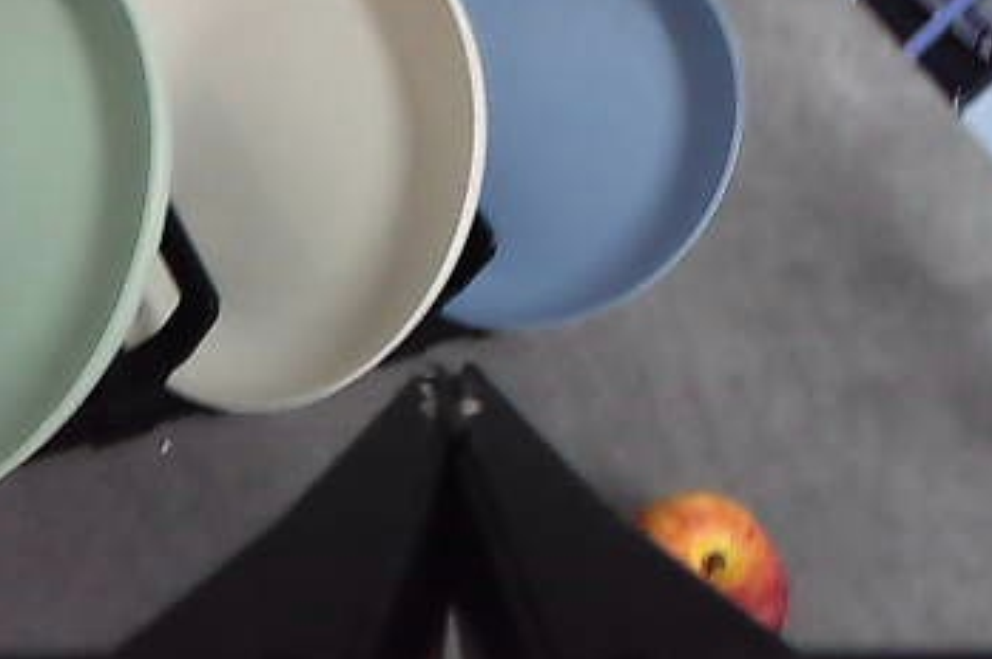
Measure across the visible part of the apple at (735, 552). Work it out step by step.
Physical span ≈ 6.1 cm
Edges: (664, 498), (789, 592)
Span in the image = √((789 - 664)² + (592 - 498)²) = 156 px
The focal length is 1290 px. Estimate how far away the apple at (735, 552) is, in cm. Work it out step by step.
Distance = focal length × physical span / span in the image = 1290 × 6.1 / 156 = 50.4 cm
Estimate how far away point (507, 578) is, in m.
0.089
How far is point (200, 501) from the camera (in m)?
0.492
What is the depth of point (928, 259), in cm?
84.9
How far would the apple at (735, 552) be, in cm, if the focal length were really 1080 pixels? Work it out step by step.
Distance = focal length × physical span / span in the image = 1080 × 6.1 / 156 = 42.2 cm
